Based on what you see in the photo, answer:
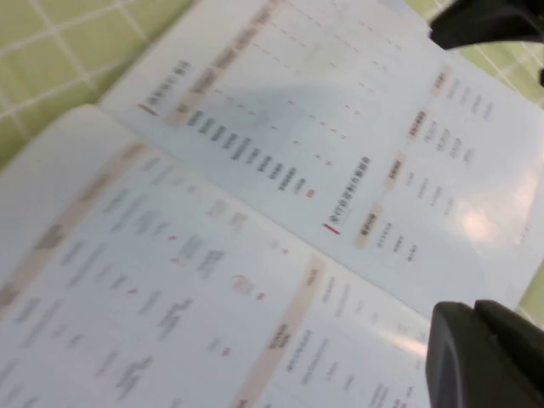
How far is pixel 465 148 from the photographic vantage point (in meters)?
0.386

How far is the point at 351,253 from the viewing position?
328 millimetres

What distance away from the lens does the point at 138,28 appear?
358 millimetres

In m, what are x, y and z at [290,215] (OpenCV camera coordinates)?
(0.013, 0.003, 0.327)

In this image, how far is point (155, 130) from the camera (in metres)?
0.330

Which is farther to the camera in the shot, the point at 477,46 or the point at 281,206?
the point at 477,46

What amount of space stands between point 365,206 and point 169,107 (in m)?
0.145

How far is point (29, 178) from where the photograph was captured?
29.9 cm

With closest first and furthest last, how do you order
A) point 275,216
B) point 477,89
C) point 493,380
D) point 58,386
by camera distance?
point 493,380
point 58,386
point 275,216
point 477,89

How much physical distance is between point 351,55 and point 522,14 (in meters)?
0.143

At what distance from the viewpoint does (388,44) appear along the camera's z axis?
40.7 centimetres

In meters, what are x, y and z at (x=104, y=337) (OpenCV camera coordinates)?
(-0.087, 0.068, 0.274)

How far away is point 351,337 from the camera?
30.8cm

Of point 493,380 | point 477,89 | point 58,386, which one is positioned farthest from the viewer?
point 477,89

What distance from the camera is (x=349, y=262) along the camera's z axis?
12.82 inches

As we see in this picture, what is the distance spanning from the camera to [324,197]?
33.9cm

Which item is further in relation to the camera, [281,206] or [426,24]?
[426,24]

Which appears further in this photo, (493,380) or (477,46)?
(477,46)

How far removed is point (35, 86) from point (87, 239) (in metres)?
0.110

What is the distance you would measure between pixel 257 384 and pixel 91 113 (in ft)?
0.641

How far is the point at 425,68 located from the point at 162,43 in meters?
0.203

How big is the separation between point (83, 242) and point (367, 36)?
0.264 metres

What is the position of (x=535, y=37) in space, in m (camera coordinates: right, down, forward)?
(0.145, -0.094, 0.282)
